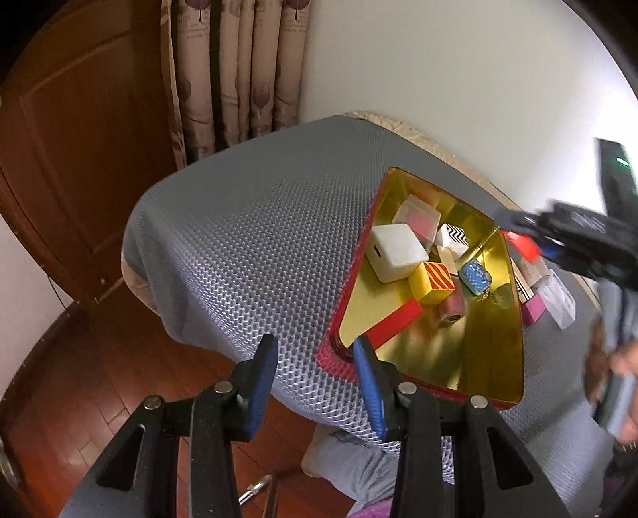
Prompt: white cube visible?
Response: yes

Prompt: Estimate the real-world distance between point (382, 98) and the yellow striped block located at (432, 280). (Use "n/a" if it's out of view.)
Response: about 0.567 metres

Prompt: Give the pixel coordinates of a red bar. (Use "n/a" if it's out of view.)
Response: (397, 322)

